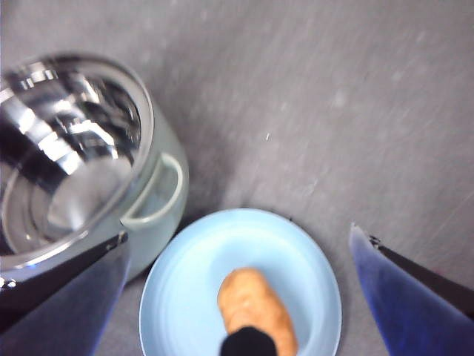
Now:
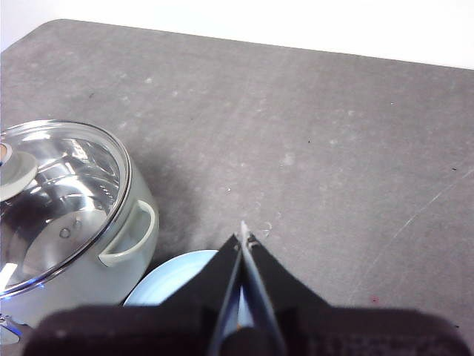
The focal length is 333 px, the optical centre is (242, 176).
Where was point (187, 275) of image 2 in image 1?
[221, 235]
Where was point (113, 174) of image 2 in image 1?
[134, 119]
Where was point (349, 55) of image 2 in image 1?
out of view
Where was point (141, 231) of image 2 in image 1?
[168, 188]
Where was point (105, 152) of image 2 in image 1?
[123, 93]
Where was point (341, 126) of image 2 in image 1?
[408, 55]
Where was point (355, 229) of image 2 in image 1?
[420, 188]
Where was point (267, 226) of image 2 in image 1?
[312, 182]
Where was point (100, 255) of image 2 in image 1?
[123, 220]
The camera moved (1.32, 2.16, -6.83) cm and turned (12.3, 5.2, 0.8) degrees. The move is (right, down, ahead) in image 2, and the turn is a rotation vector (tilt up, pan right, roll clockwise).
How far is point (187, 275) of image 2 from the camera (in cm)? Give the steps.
Same point in image 1: (221, 235)
Lens distortion: small
With the camera's turn undone = (221, 235) rotated by (-12.3, -5.2, -0.8) degrees = (189, 315)
Disparity in y = 315 - 275 = 40 px
Pixels from centre = 315 - 176 = 139 px
Depth = (focal length * move down - pixels from centre * move ahead) / disparity = (333 * 2.16 - 139 * (-6.83)) / 40 = (719.28 - (-949.37)) / 40 = 1668.65 / 40 = 41.7 cm
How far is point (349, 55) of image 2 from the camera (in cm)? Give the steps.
Same point in image 1: out of view, so can't triangulate
Estimated depth ~ 71.8 cm
